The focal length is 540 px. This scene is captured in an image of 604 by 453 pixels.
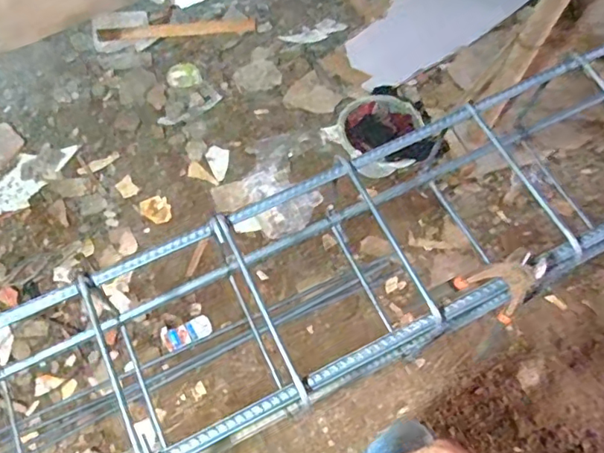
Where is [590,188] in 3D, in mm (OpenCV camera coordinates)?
(959, -128, 1881)

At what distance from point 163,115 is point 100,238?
1.672ft

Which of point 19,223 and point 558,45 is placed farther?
point 558,45

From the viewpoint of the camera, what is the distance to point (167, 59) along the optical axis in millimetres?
1942

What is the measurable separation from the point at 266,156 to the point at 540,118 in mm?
917

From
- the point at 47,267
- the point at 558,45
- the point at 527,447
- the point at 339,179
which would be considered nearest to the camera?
the point at 527,447

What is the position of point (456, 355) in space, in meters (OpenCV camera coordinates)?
(0.407, 0.340, 1.462)

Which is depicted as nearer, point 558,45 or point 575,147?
point 575,147

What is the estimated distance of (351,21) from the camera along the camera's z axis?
2.133 m

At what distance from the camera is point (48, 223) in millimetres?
1624

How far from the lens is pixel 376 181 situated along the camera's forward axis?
1.683m

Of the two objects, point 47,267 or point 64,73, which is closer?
point 47,267

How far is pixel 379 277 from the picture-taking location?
161.2 centimetres

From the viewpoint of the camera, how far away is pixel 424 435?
80.8cm

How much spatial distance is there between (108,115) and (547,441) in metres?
1.628

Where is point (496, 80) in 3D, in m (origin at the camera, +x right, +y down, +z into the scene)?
(0.561, -0.422, 1.612)

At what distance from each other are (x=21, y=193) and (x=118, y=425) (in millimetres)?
813

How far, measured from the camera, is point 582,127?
1.792 meters

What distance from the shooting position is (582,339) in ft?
4.927

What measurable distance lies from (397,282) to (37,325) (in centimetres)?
102.4

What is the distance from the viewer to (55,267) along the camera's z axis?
1555 millimetres

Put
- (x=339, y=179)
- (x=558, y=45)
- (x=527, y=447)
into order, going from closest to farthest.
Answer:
1. (x=527, y=447)
2. (x=339, y=179)
3. (x=558, y=45)

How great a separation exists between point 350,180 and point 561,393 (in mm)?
817
